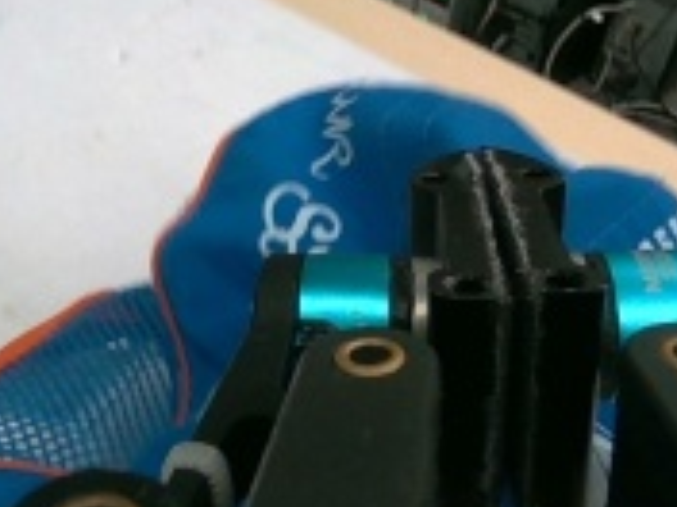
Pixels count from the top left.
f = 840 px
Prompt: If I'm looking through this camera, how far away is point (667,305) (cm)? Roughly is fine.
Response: 9 cm

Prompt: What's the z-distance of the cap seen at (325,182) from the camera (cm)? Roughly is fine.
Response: 18 cm

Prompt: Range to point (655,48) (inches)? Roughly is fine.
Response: 62 in

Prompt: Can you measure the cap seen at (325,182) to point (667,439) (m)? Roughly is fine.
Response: 0.12 m

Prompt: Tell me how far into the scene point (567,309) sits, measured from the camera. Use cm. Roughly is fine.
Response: 8 cm

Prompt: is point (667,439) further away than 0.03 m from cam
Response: Yes

